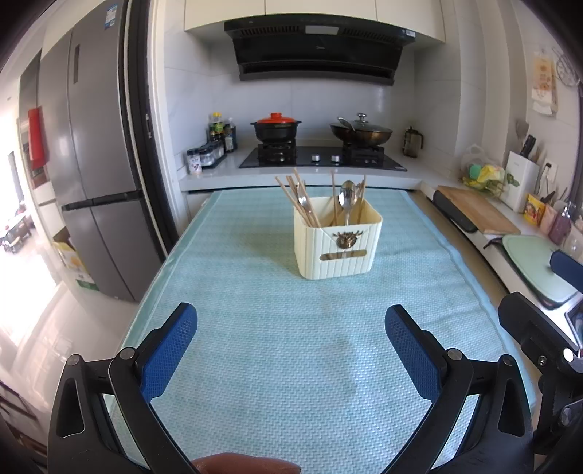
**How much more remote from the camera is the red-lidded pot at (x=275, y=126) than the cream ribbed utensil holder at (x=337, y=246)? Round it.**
52 cm.

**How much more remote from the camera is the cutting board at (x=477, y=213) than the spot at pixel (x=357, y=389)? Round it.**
26 cm.

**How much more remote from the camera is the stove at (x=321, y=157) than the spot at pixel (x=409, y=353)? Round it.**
90 cm.

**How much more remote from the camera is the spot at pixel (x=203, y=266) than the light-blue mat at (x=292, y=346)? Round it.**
16 cm.

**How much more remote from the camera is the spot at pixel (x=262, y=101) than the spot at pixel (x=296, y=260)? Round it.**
63 cm.

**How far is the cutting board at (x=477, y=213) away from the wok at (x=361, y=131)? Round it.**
59 cm.

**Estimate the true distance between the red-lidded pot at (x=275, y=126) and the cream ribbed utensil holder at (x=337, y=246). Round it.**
75 cm.

